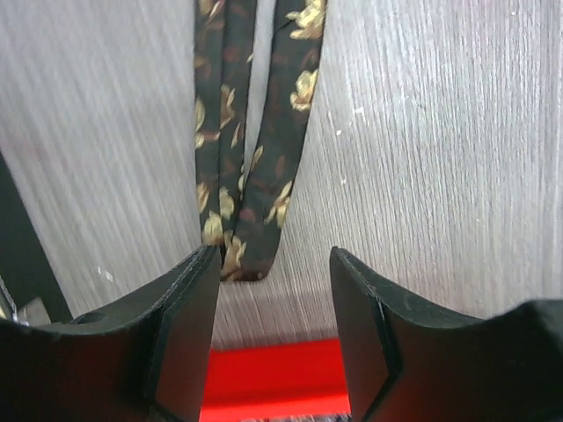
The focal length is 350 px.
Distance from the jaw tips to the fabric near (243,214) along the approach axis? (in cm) approximately 6.9cm
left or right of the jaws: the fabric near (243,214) left
